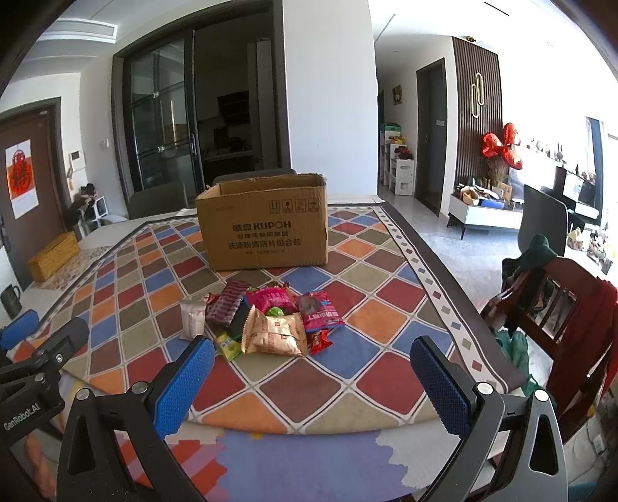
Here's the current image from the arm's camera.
Checking: how far is the point at column 433, row 165 from my camera right now?
283 centimetres

dist the point at column 433, row 165 to the point at column 160, row 95?
333 centimetres

Distance, the point at column 356, row 168 to the point at column 287, row 191?
131 centimetres

Out of the point at column 356, row 168 and the point at column 194, row 217, which one is the farther away?
the point at column 356, row 168

Work out whether the point at column 433, row 287 or the point at column 160, row 95 is the more distant one.
the point at column 160, row 95

What distance separates the point at column 433, row 287 from the point at column 194, row 217?
77 centimetres

I'd like to know which is nearer the camera: the point at column 287, row 191 or the point at column 380, row 182.
the point at column 287, row 191

